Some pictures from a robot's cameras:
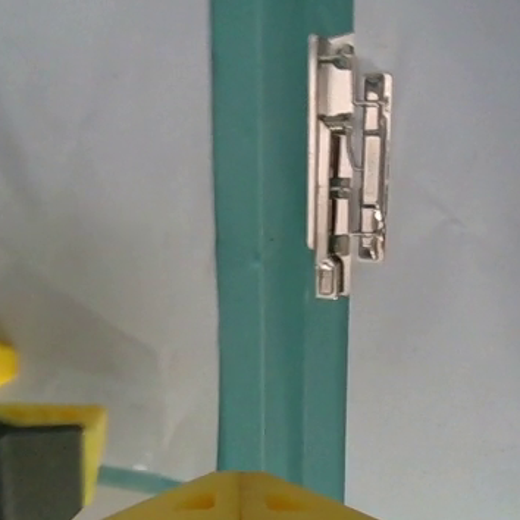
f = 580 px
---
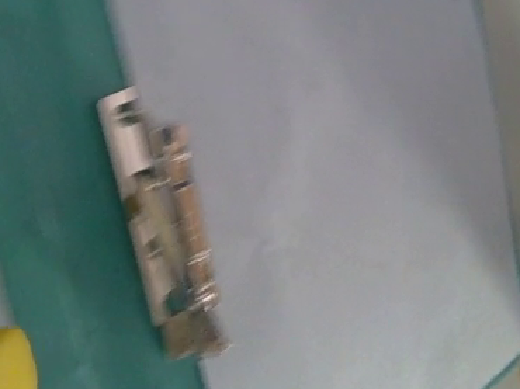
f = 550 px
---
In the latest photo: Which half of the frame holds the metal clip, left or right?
Left.
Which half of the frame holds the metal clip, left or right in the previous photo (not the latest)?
Right.
